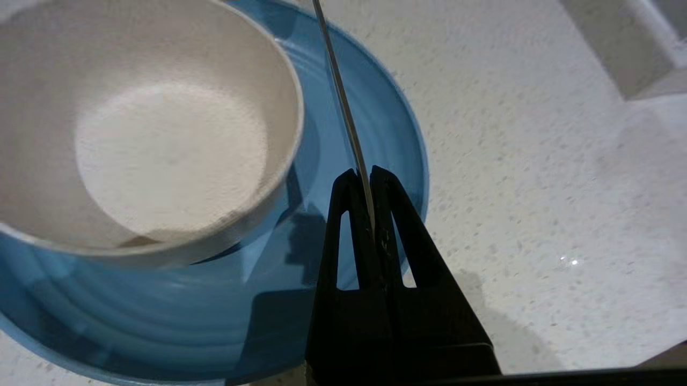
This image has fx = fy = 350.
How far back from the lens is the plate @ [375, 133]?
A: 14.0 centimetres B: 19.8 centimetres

B: 19.8 centimetres

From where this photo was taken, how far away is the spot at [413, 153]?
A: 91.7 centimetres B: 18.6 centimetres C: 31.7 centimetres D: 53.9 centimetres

B: 18.6 centimetres

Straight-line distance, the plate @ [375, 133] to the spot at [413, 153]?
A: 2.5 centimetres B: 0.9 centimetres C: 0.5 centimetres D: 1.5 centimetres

A: 2.5 centimetres

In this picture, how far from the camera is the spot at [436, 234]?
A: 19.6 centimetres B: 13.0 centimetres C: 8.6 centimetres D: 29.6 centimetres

A: 19.6 centimetres

